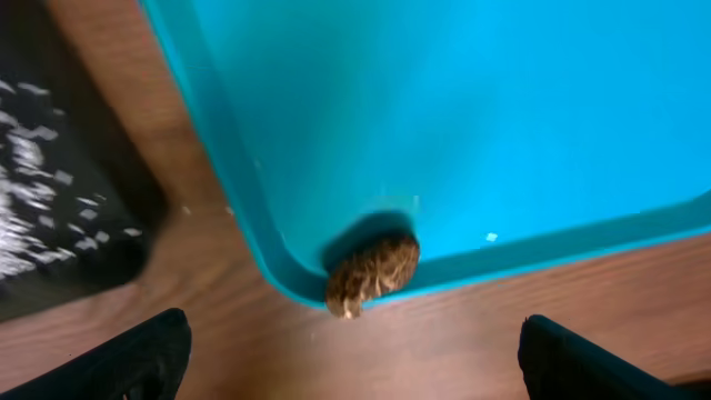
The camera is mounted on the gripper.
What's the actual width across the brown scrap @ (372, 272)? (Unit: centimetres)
2.8 cm

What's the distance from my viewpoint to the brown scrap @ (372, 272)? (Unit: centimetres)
19.7 cm

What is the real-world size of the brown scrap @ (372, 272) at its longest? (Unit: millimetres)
62 mm

